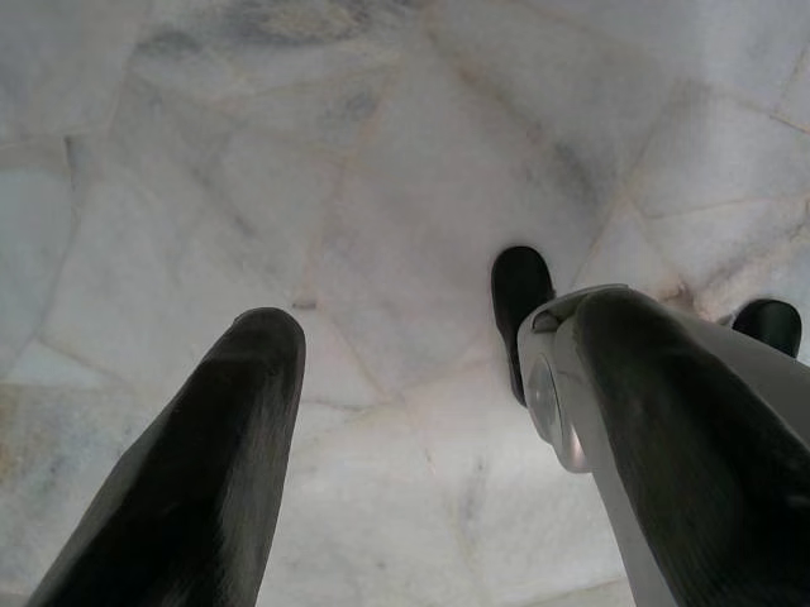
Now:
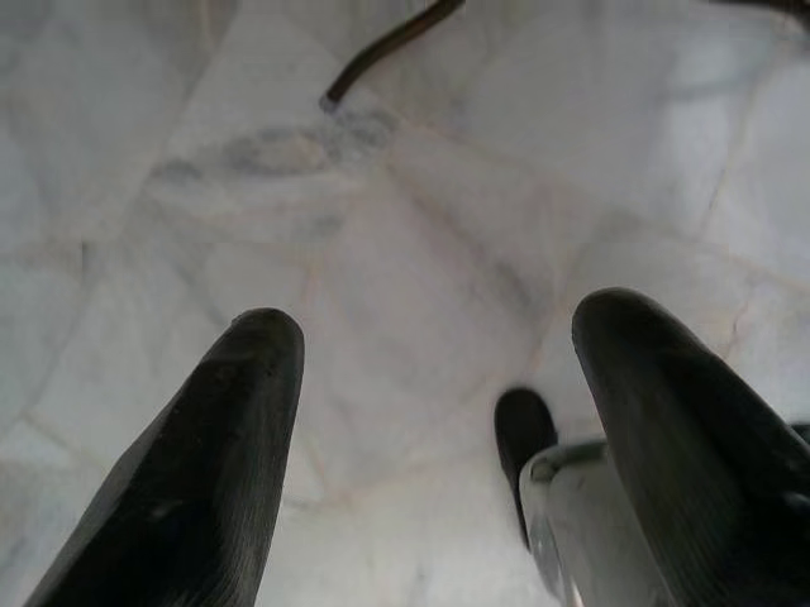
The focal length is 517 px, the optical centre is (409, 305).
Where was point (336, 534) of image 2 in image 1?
[392, 435]
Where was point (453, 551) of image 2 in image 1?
[513, 444]
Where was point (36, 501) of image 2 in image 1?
[67, 421]
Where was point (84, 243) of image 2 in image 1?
[67, 137]
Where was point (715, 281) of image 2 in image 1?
[792, 158]
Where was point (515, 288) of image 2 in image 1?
[576, 173]
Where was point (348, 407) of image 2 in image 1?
[397, 309]
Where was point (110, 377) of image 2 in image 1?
[127, 290]
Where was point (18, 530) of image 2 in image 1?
[54, 450]
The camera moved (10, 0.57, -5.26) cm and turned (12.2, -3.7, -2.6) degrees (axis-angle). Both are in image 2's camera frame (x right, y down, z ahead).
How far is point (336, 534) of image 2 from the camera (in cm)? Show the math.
In image 1: (392, 435)
Lens distortion: small
With the camera's turn undone = (392, 435) rotated by (-12.2, 3.7, 2.6) degrees = (416, 560)
Shift in x = 416 - 336 = 80 px
Pixels from centre = 416 - 409 = 7 px
Depth = (focal length * move right - pixels from centre * move ahead) / shift = (517 * 10 - 7 * (-5.26)) / 80 = (5170 - (-36.82)) / 80 = 5206.82 / 80 = 65.1 cm
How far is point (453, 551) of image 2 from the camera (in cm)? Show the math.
In image 1: (513, 444)
Lens distortion: small
With the camera's turn undone = (513, 444) rotated by (-12.2, 3.7, 2.6) degrees = (549, 581)
Shift in x = 549 - 453 = 96 px
Pixels from centre = 549 - 409 = 140 px
Depth = (focal length * move right - pixels from centre * move ahead) / shift = (517 * 10 - 140 * (-5.26)) / 96 = (5170 - (-736.4)) / 96 = 5906.4 / 96 = 61.5 cm
